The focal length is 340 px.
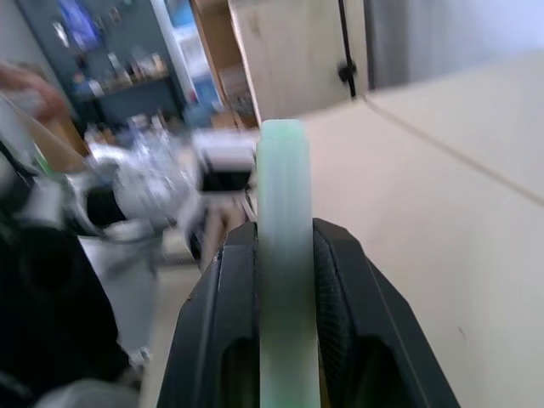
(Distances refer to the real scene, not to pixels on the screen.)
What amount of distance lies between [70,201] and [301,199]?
34.5cm

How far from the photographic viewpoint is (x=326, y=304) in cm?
7.2

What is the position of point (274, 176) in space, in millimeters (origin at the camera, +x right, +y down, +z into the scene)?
(2, -7, 89)

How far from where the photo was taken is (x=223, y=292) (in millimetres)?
64

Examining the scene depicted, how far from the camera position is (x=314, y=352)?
0.086 m

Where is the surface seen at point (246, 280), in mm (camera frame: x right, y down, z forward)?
(-4, 15, 67)

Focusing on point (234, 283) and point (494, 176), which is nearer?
point (234, 283)

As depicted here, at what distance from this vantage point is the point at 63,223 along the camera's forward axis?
34.0cm

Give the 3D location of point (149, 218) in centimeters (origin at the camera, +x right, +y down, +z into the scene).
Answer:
(-12.6, 1.7, 35.8)

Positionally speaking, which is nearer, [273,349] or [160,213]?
[273,349]

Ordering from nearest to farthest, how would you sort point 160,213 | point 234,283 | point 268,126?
point 234,283, point 268,126, point 160,213

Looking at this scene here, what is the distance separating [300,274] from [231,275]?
2.3 centimetres

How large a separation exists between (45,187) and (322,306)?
36.3cm

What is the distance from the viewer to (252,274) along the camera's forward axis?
0.069m

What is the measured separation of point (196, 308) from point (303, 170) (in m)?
0.046

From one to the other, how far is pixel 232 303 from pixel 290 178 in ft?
0.127

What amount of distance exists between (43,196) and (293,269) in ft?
1.120

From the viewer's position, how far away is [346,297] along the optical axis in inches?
2.46

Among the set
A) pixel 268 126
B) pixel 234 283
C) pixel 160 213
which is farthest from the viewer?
pixel 160 213

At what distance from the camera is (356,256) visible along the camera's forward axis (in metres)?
0.074

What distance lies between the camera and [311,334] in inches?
3.37

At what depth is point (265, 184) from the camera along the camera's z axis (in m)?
0.089

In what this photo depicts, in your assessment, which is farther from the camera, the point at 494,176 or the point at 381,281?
the point at 494,176
